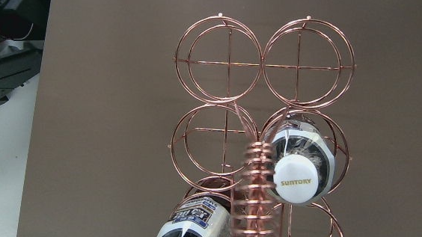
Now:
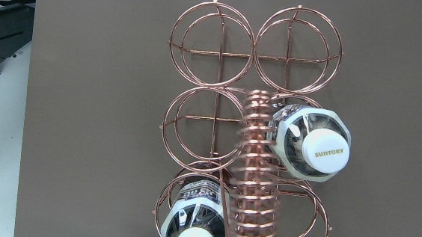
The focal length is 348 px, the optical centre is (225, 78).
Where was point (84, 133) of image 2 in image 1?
[79, 162]
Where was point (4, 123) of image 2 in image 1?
[10, 143]
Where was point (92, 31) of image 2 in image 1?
[90, 74]
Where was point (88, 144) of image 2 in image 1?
[82, 171]
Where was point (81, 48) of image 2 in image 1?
[80, 88]
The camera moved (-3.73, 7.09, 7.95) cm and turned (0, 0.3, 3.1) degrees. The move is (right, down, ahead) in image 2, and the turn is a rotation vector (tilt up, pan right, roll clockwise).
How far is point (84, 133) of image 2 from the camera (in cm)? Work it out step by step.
Same point in image 1: (79, 162)
Lens distortion: small
With the camera's turn undone = (79, 162) rotated by (0, -0.3, -3.1) degrees = (82, 170)
Disparity in y = 170 - 133 = 37 px
Pixels from centre = 170 - 78 = 92 px
Depth = (focal length * move down - pixels from centre * move ahead) / disparity = (348 * 7.09 - 92 * 7.95) / 37 = (2467.32 - 731.4) / 37 = 1735.92 / 37 = 46.9 cm
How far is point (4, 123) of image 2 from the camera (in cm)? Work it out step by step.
Same point in image 1: (10, 143)
Lens distortion: small
With the camera's turn undone = (10, 143) rotated by (0, -0.3, -3.1) degrees = (11, 155)
Disparity in y = 155 - 123 = 32 px
Pixels from centre = 155 - 78 = 77 px
Depth = (focal length * move down - pixels from centre * move ahead) / disparity = (348 * 7.09 - 77 * 7.95) / 32 = (2467.32 - 612.15) / 32 = 1855.17 / 32 = 58.0 cm
